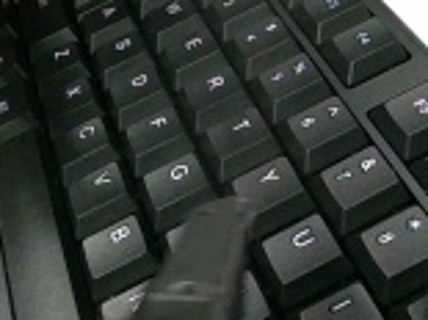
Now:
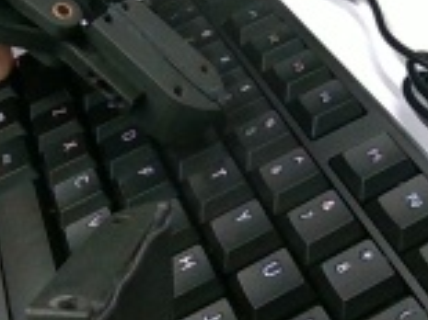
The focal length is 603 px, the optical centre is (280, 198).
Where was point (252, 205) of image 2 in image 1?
[280, 163]
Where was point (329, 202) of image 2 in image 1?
[370, 161]
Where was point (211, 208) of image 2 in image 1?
[232, 165]
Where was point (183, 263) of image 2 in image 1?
hidden
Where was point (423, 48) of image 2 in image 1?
out of view
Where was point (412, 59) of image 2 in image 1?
out of view
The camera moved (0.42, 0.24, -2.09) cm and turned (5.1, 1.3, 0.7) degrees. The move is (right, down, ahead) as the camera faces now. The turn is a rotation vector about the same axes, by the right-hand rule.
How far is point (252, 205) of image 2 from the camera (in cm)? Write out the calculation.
Same point in image 1: (280, 163)
Lens distortion: small
Corrected for the turn = (280, 163) rotated by (-5.1, -1.3, -0.7) degrees = (266, 217)
Parallax in x = 266 − 252 = 14 px
Pixels from centre = 266 − 280 = -14 px
Depth = (focal length × move right − pixels from centre × move ahead) ÷ parallax = (603 × 0.42 − (-14) × (-2.09)) ÷ 14 = (253.26 − 29.26) ÷ 14 = 224 ÷ 14 = 16.0 cm
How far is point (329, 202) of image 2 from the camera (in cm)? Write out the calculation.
Same point in image 1: (370, 161)
Lens distortion: small
Corrected for the turn = (370, 161) rotated by (-5.1, -1.3, -0.7) degrees = (356, 214)
Parallax in x = 356 − 329 = 27 px
Pixels from centre = 356 − 280 = 76 px
Depth = (focal length × move right − pixels from centre × move ahead) ÷ parallax = (603 × 0.42 − 76 × (-2.09)) ÷ 27 = (253.26 − (-158.84)) ÷ 27 = 412.1 ÷ 27 = 15.3 cm
